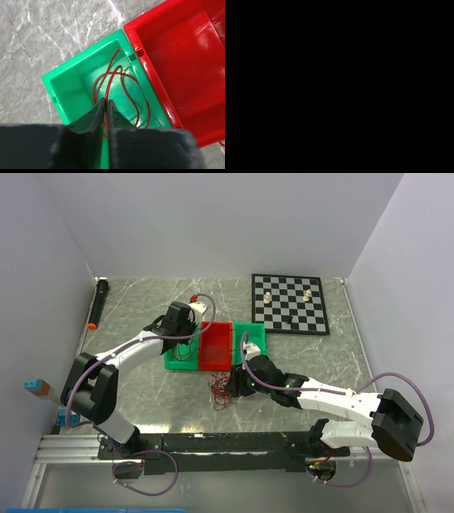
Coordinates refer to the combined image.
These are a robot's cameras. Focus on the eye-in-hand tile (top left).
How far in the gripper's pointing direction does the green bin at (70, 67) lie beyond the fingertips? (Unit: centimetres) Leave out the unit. 4.2
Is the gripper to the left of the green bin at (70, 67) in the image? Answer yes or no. no
